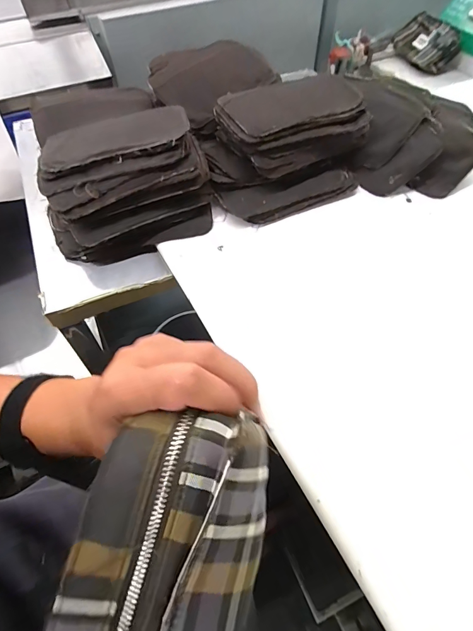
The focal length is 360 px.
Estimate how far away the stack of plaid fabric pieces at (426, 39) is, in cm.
112.3
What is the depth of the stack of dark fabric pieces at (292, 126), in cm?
55.1
